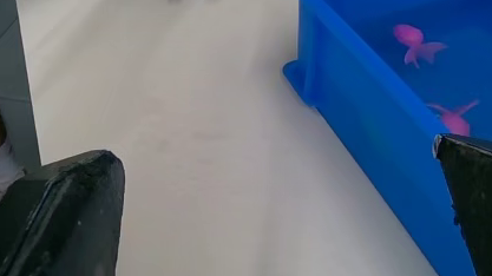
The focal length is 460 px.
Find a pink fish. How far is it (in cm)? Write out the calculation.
Position in the image: (408, 35)
Endpoints: (394, 35), (433, 59)
Size in pixels = sqrt((433 - 394)**2 + (59 - 35)**2) = 46 px
Physical size ~ 3.2 cm
Depth = focal length * physical size / size in pixels = 460 * 3.2 / 46 = 32.0 cm
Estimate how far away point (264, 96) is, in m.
0.329
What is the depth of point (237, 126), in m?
0.313
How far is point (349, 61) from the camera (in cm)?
24.2
